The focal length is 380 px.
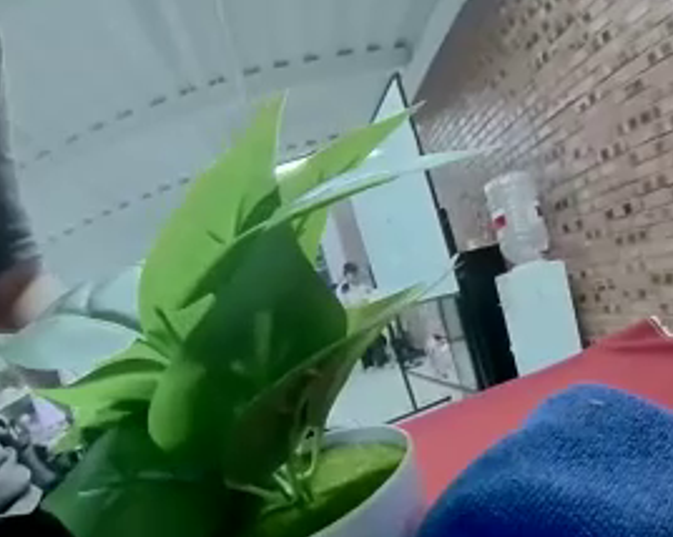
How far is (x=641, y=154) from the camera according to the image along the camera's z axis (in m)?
1.31

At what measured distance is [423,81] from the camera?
3.45 metres

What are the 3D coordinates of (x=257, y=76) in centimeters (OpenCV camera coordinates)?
(-78.6, -183.1, 375.8)

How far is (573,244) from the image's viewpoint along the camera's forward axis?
1869mm

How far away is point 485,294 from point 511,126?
1120 millimetres

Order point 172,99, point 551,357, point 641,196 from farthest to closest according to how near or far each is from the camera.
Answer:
1. point 172,99
2. point 551,357
3. point 641,196

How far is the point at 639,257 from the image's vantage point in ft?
4.59

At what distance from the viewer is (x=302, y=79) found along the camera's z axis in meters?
3.82

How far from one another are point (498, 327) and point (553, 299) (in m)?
0.70

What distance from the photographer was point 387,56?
3806 mm

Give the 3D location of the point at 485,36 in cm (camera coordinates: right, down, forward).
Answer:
(85.0, -154.1, 229.6)

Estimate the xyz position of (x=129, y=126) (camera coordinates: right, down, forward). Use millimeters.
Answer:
(-2038, -1452, 3813)

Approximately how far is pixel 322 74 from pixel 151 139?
187.3cm

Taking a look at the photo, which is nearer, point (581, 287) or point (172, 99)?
point (581, 287)

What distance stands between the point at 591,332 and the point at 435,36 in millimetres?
2602

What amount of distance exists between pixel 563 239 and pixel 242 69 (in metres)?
3.15

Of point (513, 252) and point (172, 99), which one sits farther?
point (172, 99)

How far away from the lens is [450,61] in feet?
9.36

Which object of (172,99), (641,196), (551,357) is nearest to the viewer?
(641,196)

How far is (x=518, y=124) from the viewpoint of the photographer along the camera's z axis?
217.4cm

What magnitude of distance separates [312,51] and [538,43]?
231.9 cm

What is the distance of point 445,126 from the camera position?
3.21 metres
